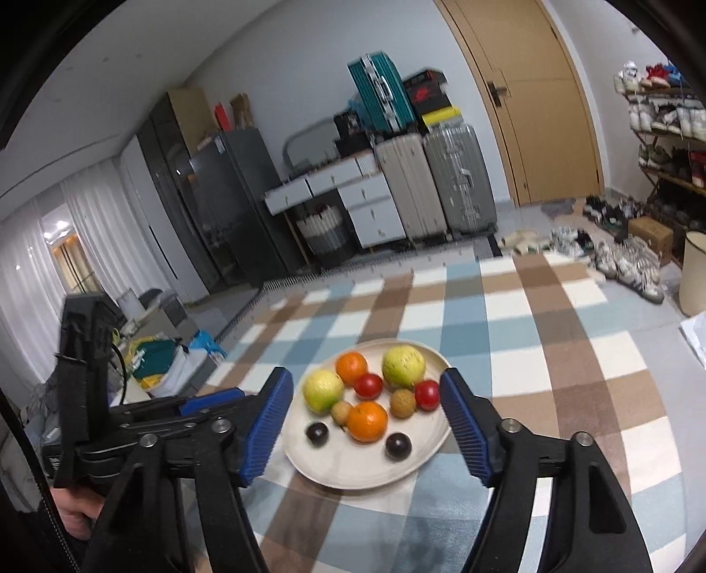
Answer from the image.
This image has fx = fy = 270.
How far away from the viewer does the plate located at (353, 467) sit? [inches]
~9.0 in.
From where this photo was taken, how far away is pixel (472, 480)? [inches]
~7.1 in.
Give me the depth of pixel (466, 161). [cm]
~138.5 cm.
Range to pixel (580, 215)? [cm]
~136.9 cm.
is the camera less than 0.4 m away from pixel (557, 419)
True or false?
True.
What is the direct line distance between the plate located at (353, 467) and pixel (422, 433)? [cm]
~7.5 cm.
